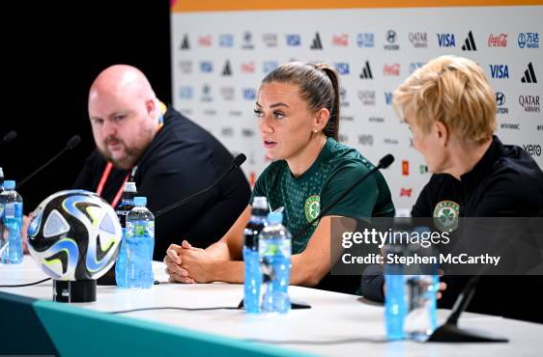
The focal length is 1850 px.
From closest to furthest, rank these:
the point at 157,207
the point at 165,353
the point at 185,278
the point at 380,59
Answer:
the point at 165,353 < the point at 185,278 < the point at 157,207 < the point at 380,59

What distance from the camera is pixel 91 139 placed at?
11269 millimetres

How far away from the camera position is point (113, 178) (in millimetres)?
8397

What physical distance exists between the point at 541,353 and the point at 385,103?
519 centimetres

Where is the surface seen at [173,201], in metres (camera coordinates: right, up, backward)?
(-0.40, -0.09, -7.60)

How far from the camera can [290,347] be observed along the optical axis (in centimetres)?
398

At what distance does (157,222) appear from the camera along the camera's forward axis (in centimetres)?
746

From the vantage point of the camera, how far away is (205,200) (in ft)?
25.5

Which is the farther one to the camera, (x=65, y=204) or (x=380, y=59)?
(x=380, y=59)

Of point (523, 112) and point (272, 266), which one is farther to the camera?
point (523, 112)

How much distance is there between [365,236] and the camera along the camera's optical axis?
19.7ft

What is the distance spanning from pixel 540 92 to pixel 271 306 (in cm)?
335

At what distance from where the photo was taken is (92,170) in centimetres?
876

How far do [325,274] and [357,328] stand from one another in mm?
1459

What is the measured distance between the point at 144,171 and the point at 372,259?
2057mm

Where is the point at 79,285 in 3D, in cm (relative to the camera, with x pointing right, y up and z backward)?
(-53, -29, -509)

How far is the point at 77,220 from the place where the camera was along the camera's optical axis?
5.01 m

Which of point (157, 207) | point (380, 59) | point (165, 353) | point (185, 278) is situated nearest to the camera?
point (165, 353)

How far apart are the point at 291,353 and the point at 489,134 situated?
1376mm

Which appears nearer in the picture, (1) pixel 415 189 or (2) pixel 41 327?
(2) pixel 41 327

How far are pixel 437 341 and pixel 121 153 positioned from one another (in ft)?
13.7

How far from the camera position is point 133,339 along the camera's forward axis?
4.48 metres

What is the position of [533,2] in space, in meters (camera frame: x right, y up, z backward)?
(1.11, 0.75, -7.87)
